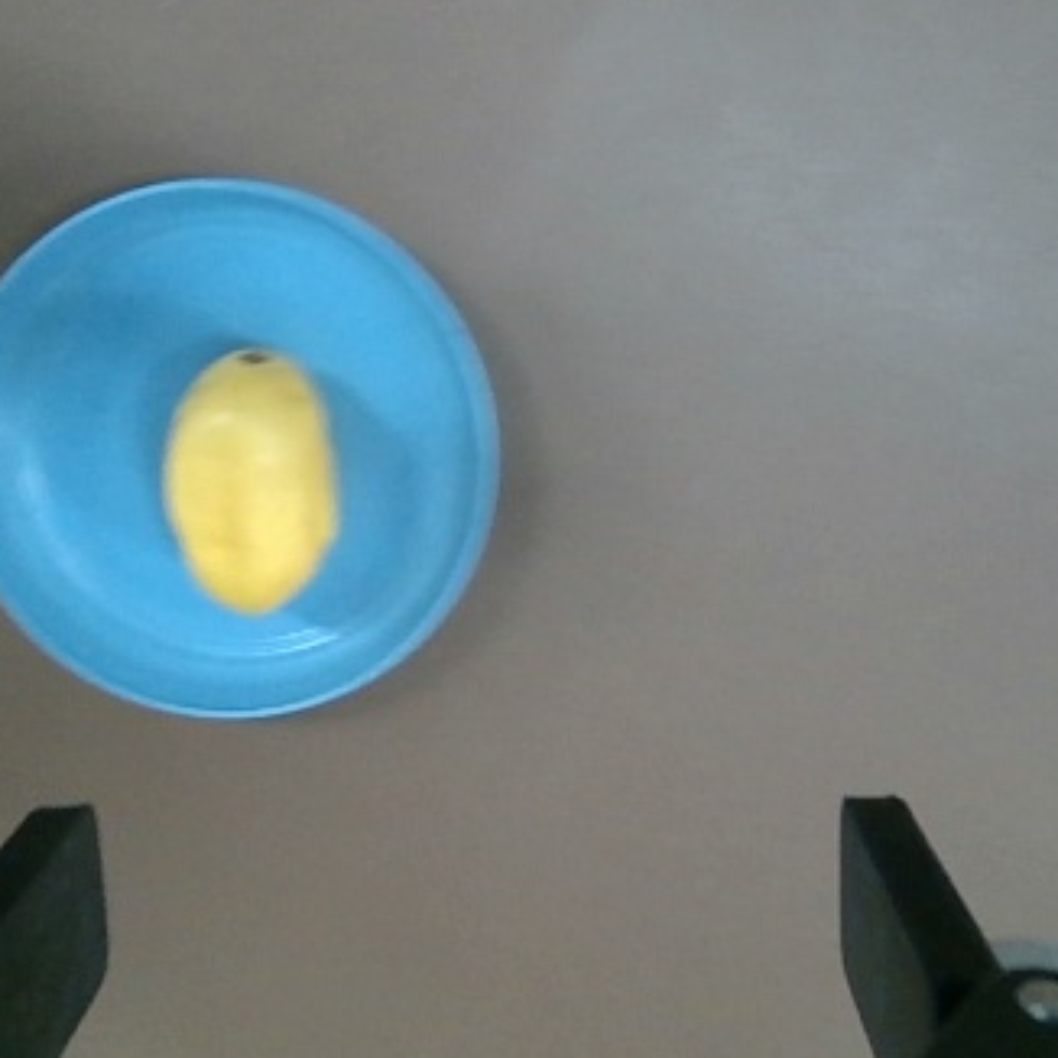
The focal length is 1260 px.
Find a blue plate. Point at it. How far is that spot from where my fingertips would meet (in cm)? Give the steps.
Where the fingertips would meet: pixel (474, 832), depth ≈ 16.4 cm
Blue plate: pixel (176, 274), depth ≈ 45.4 cm
Forward = object depth - fingertip depth = 45.4 - 16.4 = 29.0 cm
Right of the fingertips ≈ -12.7 cm
Down from the fingertips ≈ -9.6 cm
Total distance = √(forward² + right² + down²) = √(29.0² + (-12.7)² + (-9.6)²) = 33.1 cm
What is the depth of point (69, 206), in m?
0.46
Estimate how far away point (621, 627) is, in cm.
47.4
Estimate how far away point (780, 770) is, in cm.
48.0
